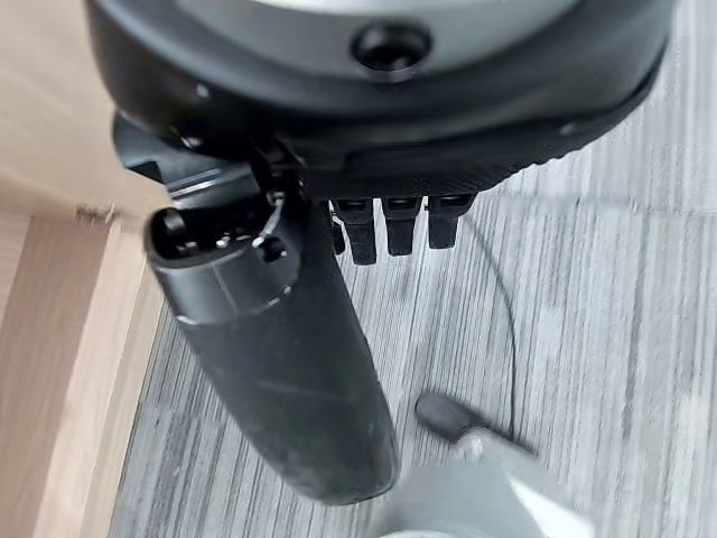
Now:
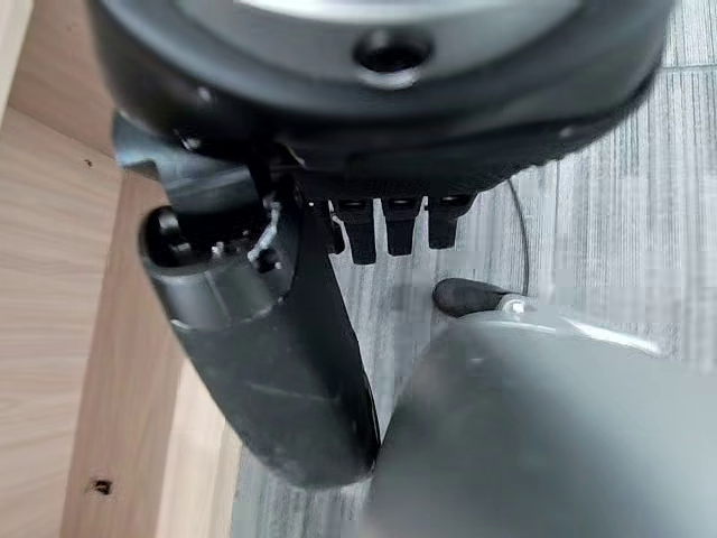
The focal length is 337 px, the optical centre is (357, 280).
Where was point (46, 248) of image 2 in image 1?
out of view
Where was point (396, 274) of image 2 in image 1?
hidden
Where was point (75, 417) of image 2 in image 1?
out of view
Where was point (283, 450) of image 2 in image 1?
on the gripper
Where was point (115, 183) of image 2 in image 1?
[23, 237]
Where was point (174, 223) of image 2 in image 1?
on the gripper
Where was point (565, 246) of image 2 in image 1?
[427, 357]
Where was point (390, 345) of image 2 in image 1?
hidden
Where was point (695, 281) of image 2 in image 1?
[530, 411]
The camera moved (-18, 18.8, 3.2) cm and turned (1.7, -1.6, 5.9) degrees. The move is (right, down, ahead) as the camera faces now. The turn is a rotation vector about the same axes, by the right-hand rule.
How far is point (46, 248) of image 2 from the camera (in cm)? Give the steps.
Match in image 1: out of view, so can't triangulate
Depth by eye ≈ 55.0 cm
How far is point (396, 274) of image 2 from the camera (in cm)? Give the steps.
Match in image 1: hidden, so can't triangulate
Depth by eye ≈ 60.3 cm
